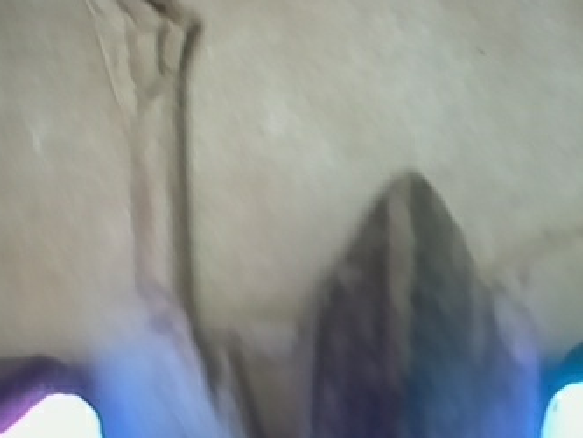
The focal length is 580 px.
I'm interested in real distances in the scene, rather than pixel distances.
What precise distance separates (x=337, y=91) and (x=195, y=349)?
3.4 cm

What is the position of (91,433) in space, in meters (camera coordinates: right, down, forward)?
(-0.022, 0.024, 0.065)

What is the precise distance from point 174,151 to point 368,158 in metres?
0.023

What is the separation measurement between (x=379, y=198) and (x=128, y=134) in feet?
0.099

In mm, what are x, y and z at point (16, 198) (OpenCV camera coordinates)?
(-32, -2, 66)

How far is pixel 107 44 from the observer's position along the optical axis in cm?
6.8

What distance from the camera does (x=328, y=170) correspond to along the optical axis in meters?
0.068

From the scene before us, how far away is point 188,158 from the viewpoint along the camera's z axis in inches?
2.66

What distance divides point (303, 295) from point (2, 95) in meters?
0.042

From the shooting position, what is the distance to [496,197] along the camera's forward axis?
0.224 feet

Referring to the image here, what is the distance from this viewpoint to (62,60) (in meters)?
0.067

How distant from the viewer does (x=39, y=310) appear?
0.213ft

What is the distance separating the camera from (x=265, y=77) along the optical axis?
68 mm

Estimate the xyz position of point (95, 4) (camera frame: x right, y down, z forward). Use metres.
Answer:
(-0.024, -0.026, 0.068)

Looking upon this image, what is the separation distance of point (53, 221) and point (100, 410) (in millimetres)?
22

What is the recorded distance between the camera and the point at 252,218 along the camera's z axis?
67 mm

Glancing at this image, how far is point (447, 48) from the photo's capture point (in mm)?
69

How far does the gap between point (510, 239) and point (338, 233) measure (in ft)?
0.067
